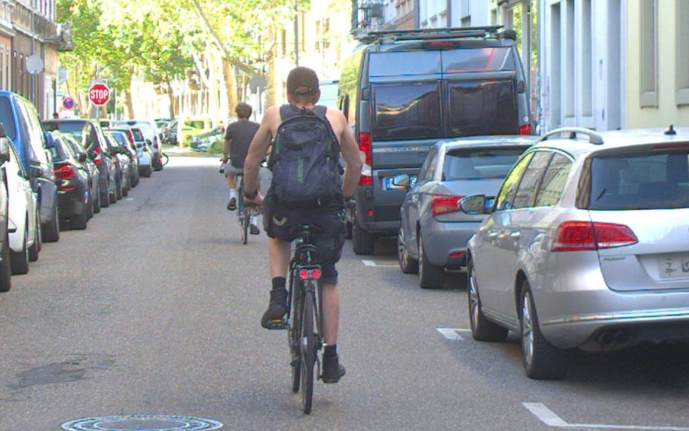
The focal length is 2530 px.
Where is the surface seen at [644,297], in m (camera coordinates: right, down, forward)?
(1.70, 0.46, 14.38)

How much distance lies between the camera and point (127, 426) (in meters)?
12.2

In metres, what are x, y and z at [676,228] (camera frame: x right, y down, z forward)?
(1.89, 0.08, 14.44)

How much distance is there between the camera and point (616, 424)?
1325 cm

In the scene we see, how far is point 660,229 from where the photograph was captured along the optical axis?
14.5m

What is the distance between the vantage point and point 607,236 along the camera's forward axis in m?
14.2

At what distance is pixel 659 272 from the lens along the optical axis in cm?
1445

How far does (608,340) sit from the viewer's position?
14.6 m

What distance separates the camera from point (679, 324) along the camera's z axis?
14.3 metres

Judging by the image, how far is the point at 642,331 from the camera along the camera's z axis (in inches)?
577

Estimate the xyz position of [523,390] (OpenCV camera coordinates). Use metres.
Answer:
(1.04, 1.01, 14.76)

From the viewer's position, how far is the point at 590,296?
14544 millimetres

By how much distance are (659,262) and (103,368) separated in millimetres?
3457
